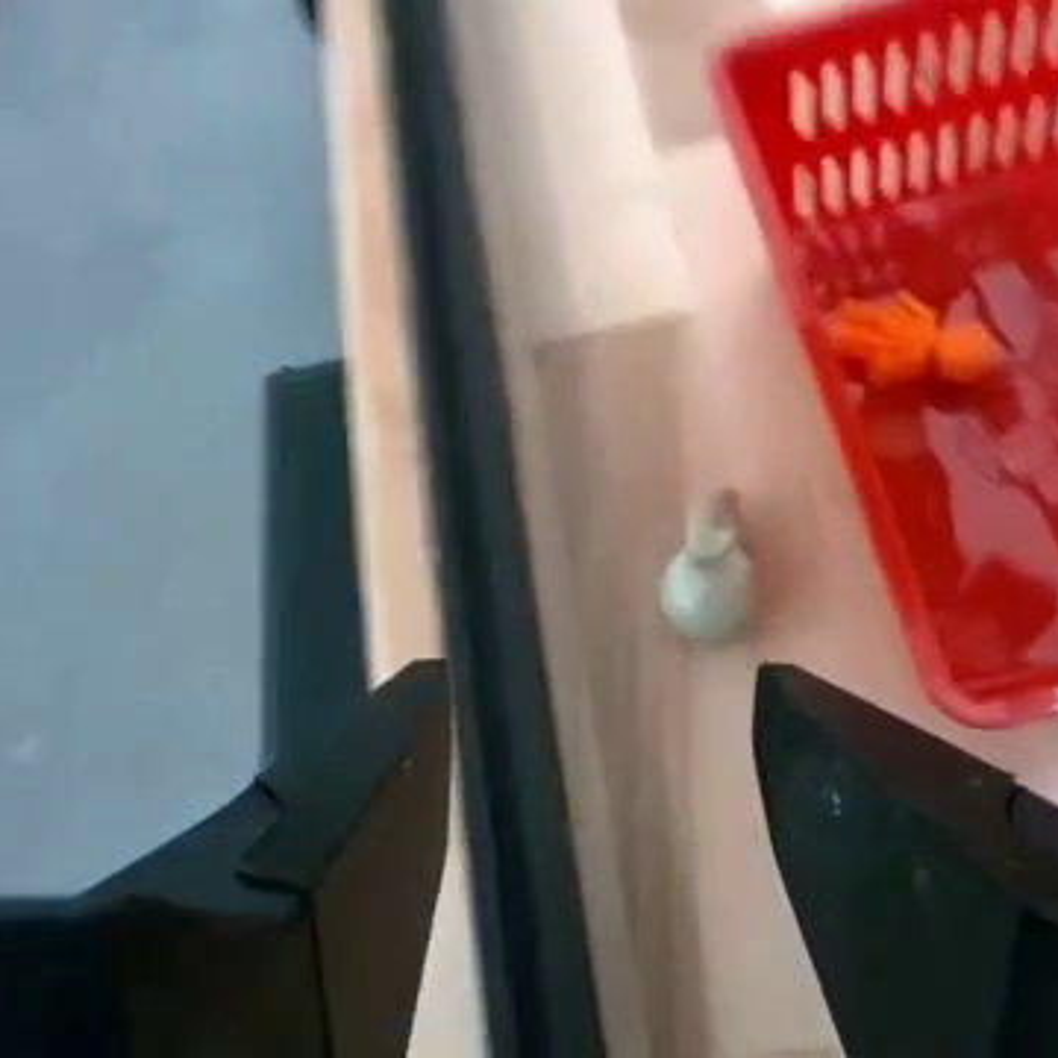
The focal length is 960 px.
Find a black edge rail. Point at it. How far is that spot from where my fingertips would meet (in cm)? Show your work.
Where the fingertips would meet: pixel (608, 704), depth: about 11.0 cm
Black edge rail: pixel (527, 900), depth: about 18.9 cm
Forward = object depth - fingertip depth = 18.9 - 11.0 = 7.9 cm
Right of the fingertips: about -0.9 cm
Down from the fingertips: about 5.3 cm
Distance = sqrt(forward^2 + right^2 + down^2) = sqrt(7.9^2 + (-0.9)^2 + 5.3^2) = 9.6 cm
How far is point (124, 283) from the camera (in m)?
1.481
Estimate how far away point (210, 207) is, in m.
1.499
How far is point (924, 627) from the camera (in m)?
0.153
